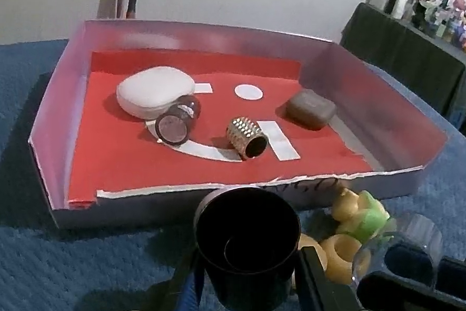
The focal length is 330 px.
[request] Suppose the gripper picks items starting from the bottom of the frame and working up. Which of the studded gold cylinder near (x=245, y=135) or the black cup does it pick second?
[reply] the studded gold cylinder
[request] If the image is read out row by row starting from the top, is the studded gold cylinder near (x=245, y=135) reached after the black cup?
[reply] no
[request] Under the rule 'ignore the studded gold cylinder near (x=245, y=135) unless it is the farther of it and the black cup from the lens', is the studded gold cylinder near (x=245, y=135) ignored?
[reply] no
